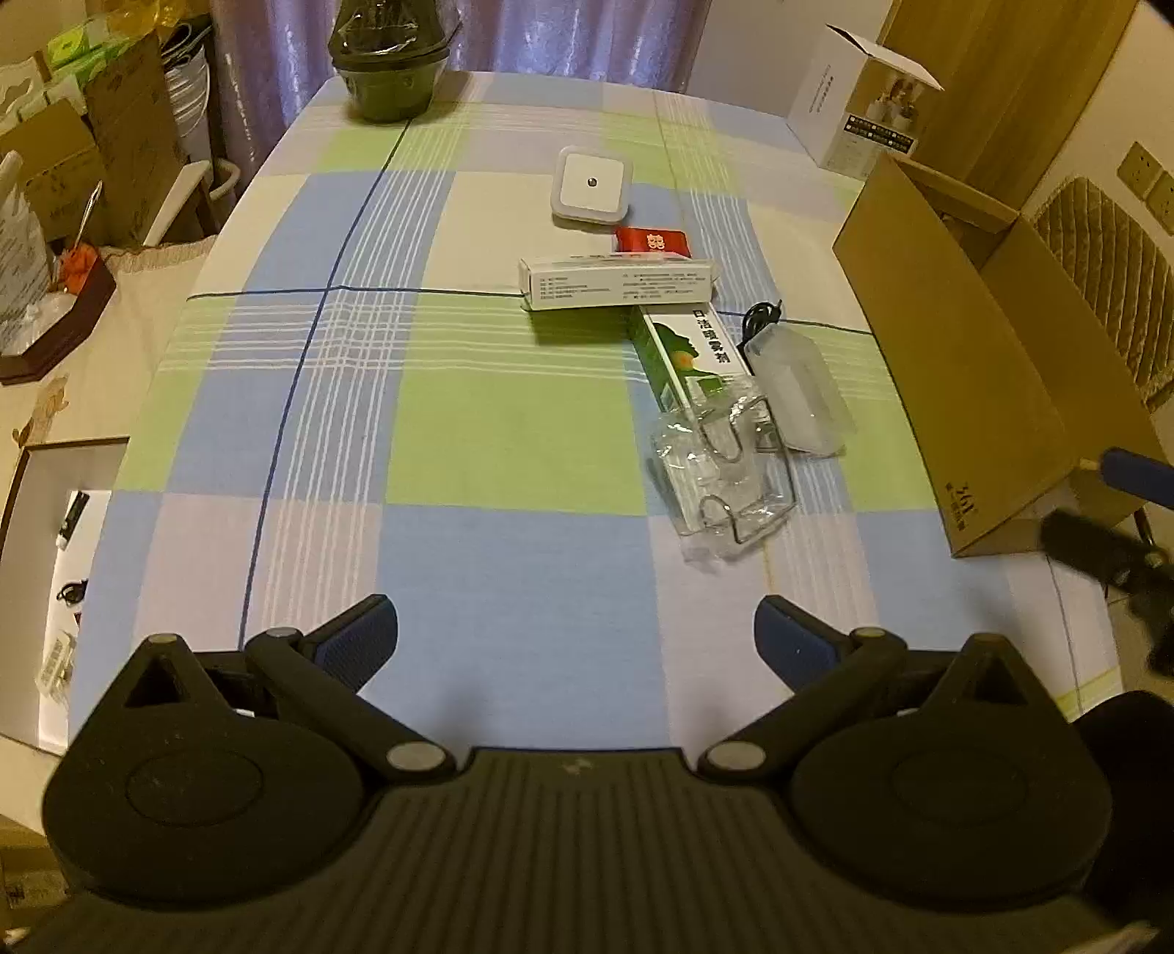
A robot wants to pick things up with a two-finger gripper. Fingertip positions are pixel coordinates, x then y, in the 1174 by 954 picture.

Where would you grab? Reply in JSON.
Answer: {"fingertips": [[543, 182], [638, 203]]}

